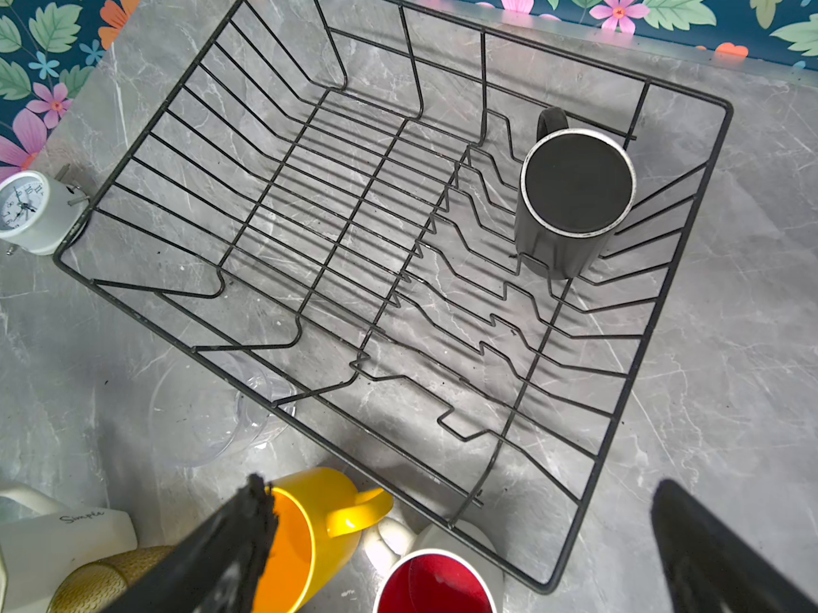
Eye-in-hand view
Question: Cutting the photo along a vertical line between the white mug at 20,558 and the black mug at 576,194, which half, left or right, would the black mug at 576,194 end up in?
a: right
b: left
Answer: a: right

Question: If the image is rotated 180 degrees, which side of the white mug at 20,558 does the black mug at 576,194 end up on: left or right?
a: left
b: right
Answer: a: left

